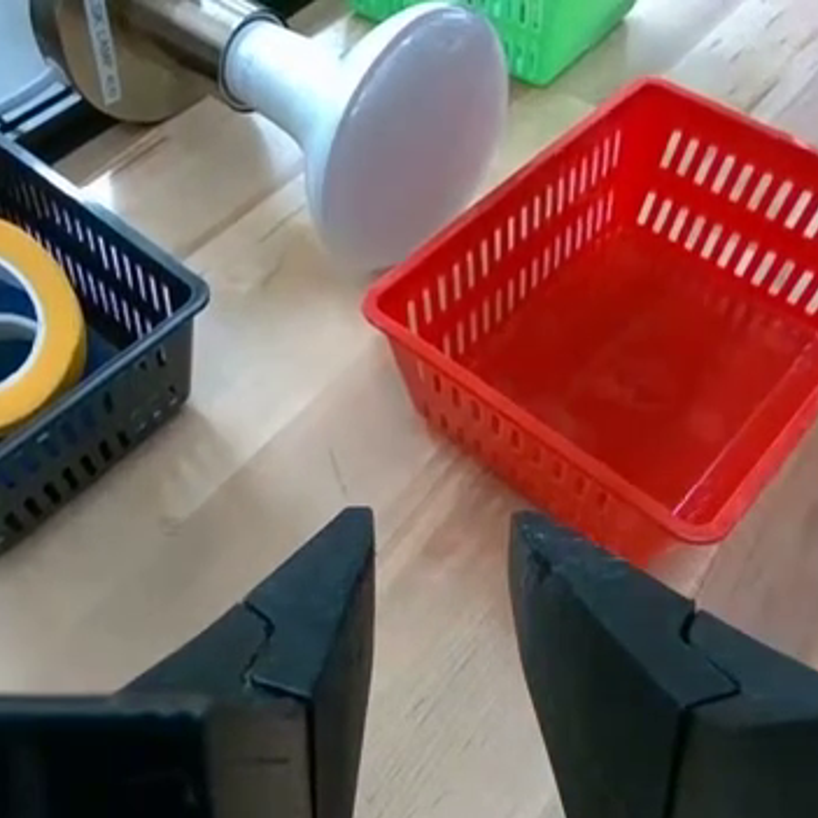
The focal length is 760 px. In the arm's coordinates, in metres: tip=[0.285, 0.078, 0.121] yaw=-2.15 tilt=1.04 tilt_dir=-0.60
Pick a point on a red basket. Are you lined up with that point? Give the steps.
Red basket: at (644, 306)
Where the gripper would land if lowered straight down: (404, 775)
Gap right in the picture ~ 0.095 m
Gap up in the picture ~ 0.164 m
Picture right, in the arm's axes = (cos(yaw), sin(yaw)) = (cos(-2.15), sin(-2.15)) = (-0.547, -0.837)
Picture up, in the arm's axes = (-sin(yaw), cos(yaw)) = (0.837, -0.547)
Move = gap right * picture right + gap up * picture up = 0.095 * (-0.547, -0.837) + 0.164 * (0.837, -0.547) = (0.085, -0.169) m
New position = tip + move = (0.285, 0.078) + (0.085, -0.169) = (0.370, -0.091) m
Distance to move = sqrt(0.085**2 + (-0.169)**2) = 0.189 m
Lined up (within 0.02 m)? 0.189 >= 0.02, so no
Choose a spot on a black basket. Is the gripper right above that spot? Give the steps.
Black basket: at (106, 245)
Where the gripper would land if lowered straight down: (404, 775)
Gap right in the picture ~ -0.098 m
Gap up in the picture ~ 0.152 m
Picture right, in the arm's axes = (cos(yaw), sin(yaw)) = (cos(-2.15), sin(-2.15)) = (-0.547, -0.837)
Picture up, in the arm's axes = (-sin(yaw), cos(yaw)) = (0.837, -0.547)
Move = gap right * picture right + gap up * picture up = -0.098 * (-0.547, -0.837) + 0.152 * (0.837, -0.547) = (0.181, -0.001) m
New position = tip + move = (0.285, 0.078) + (0.181, -0.001) = (0.466, 0.077) m
Distance to move = sqrt(0.181**2 + (-0.001)**2) = 0.181 m
Lined up (within 0.02 m)? 0.181 >= 0.02, so no
